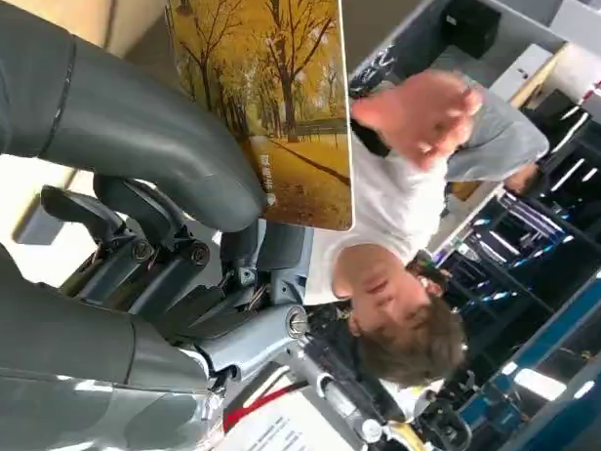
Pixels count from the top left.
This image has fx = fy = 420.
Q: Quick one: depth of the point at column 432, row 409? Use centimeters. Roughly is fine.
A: I'd say 196 cm.
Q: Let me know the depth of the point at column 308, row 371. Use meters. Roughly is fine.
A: I'd estimate 1.94 m.
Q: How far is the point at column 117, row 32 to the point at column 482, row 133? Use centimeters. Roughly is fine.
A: Roughly 217 cm.
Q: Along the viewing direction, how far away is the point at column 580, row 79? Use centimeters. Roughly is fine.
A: About 261 cm.
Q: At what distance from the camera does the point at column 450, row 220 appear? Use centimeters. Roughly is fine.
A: 294 cm from the camera.
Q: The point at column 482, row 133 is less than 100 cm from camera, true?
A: no
